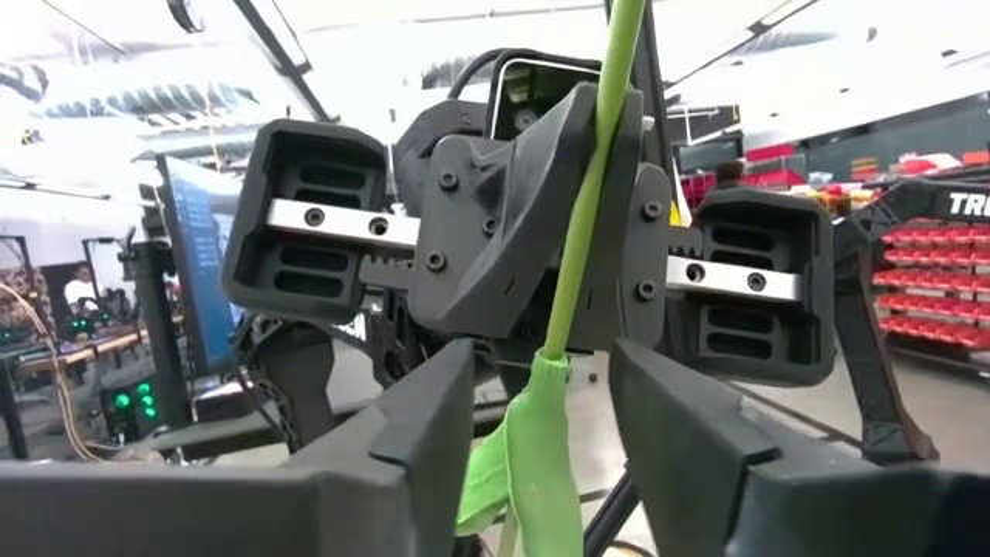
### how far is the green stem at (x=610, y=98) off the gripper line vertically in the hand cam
2.2 in up

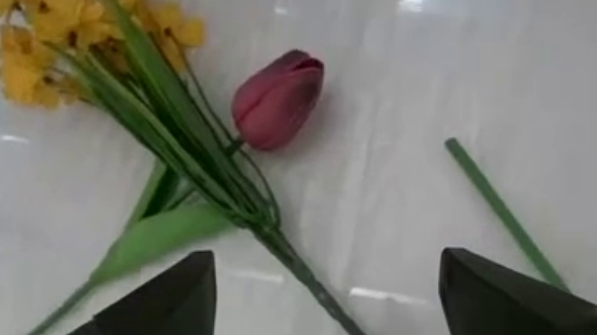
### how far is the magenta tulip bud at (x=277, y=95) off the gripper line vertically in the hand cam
0.6 in up

